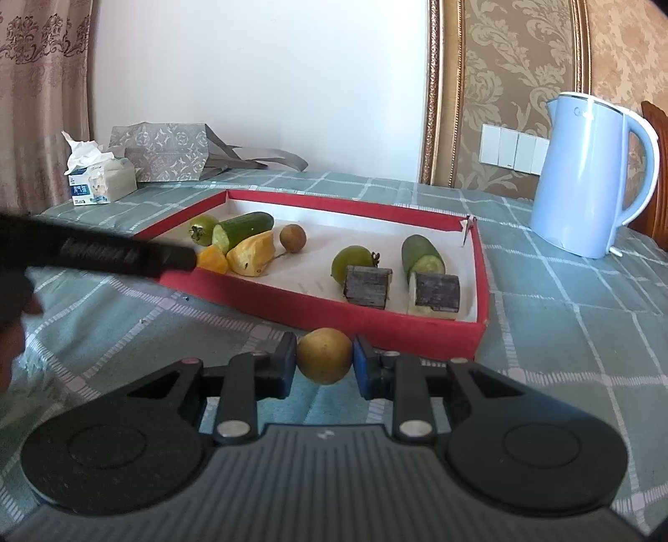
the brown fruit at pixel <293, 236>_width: 25 millimetres
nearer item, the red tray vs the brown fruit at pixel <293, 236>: The red tray
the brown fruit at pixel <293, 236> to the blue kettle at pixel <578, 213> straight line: 389 millimetres
